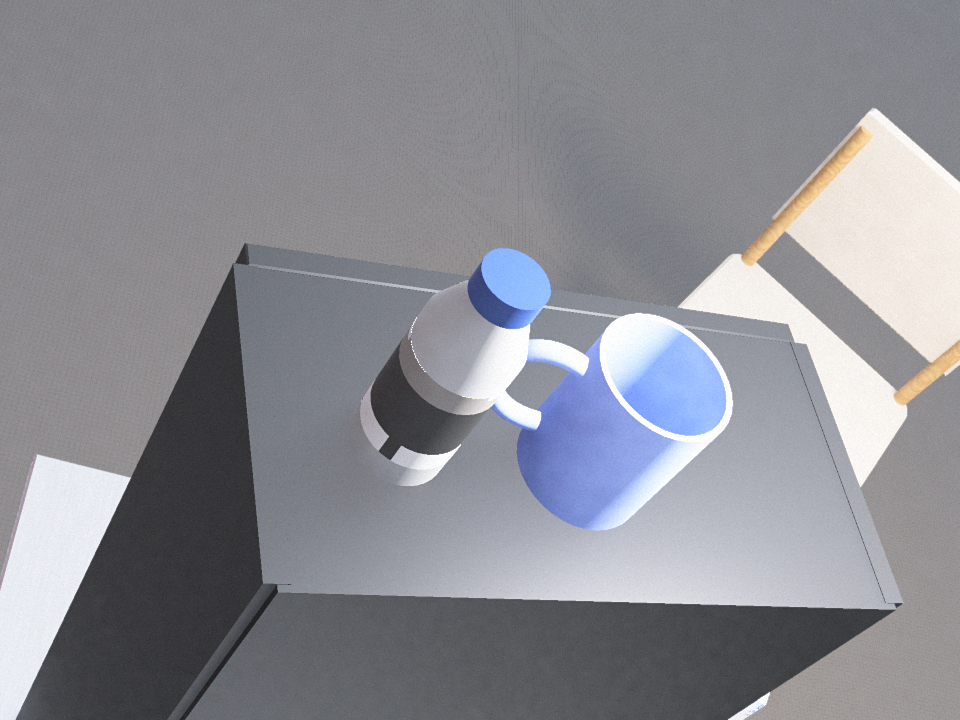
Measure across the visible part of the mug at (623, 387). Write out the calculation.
Actual size ≈ 10.2 cm
Edges: (524, 480), (685, 329)
Apparent size = √((685 - 524)² + (480 - 329)²) = 221 px
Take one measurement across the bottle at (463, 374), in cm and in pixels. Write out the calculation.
Actual size ≈ 4.6 cm
Edges: (408, 331), (496, 400)
Apparent size = √((496 - 408)² + (400 - 331)²) = 112 px
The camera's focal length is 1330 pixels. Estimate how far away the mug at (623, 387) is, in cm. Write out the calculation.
Depth = focal length × actual size / apparent size = 1330 × 10.2 / 221 = 61.4 cm
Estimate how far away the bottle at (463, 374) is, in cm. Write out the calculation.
Depth = focal length × actual size / apparent size = 1330 × 4.6 / 112 = 54.6 cm
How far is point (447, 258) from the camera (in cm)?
282.7
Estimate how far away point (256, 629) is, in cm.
55.9
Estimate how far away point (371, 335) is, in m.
0.632
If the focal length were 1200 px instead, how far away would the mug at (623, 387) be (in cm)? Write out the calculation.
Depth = focal length × actual size / apparent size = 1200 × 10.2 / 221 = 55.4 cm
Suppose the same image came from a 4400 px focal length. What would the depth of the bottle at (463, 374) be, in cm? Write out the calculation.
Depth = focal length × actual size / apparent size = 4400 × 4.6 / 112 = 180.7 cm
